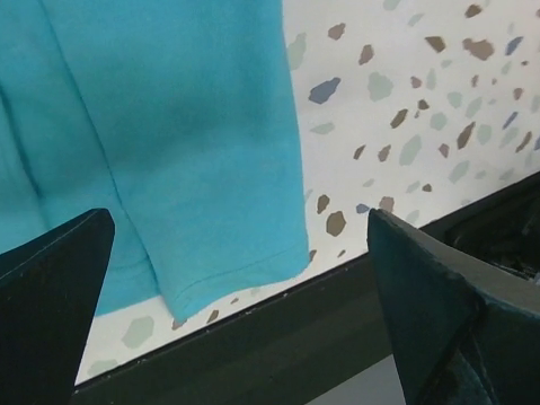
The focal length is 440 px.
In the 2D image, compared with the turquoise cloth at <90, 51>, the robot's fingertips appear lower.
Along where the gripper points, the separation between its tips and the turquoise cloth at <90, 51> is 2 in.
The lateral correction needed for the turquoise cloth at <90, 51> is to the left.
